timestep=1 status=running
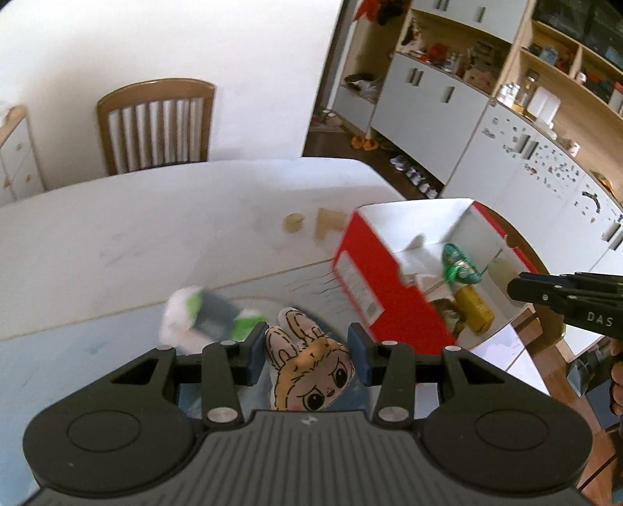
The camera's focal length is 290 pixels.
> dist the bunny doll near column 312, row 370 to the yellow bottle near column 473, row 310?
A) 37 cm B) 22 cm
A
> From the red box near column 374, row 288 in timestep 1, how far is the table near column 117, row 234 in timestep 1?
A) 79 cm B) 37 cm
B
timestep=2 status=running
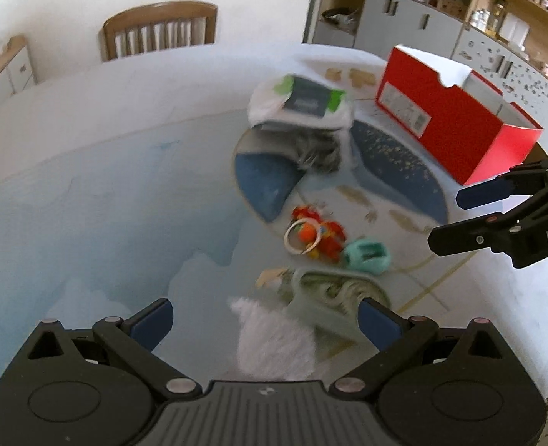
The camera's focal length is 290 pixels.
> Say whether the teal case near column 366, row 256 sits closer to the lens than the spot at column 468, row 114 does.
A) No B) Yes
B
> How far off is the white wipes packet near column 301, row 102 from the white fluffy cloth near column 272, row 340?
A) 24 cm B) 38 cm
A
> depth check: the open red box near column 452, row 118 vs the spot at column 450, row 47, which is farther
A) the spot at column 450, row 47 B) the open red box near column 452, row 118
A
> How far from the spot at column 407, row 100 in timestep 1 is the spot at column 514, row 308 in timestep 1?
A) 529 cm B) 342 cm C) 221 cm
C
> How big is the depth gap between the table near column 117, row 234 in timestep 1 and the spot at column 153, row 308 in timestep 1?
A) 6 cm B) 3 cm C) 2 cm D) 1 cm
A
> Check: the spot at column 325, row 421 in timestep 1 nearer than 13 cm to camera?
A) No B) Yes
B
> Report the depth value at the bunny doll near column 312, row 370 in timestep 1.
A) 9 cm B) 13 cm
B
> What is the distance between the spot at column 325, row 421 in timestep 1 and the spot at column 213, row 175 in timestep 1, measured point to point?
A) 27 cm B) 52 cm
B
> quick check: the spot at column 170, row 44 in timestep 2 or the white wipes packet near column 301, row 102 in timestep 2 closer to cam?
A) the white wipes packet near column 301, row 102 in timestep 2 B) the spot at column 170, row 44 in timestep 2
A
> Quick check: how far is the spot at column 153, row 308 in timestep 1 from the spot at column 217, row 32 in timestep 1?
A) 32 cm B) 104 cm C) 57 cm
B
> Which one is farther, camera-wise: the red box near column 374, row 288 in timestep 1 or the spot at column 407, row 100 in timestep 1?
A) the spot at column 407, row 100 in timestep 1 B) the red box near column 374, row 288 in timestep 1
A
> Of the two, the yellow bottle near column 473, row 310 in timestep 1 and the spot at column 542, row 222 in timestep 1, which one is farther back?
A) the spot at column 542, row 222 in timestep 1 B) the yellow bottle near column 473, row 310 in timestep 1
A
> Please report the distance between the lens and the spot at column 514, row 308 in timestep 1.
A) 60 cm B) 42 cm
B
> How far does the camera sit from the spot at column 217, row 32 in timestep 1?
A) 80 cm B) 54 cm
A
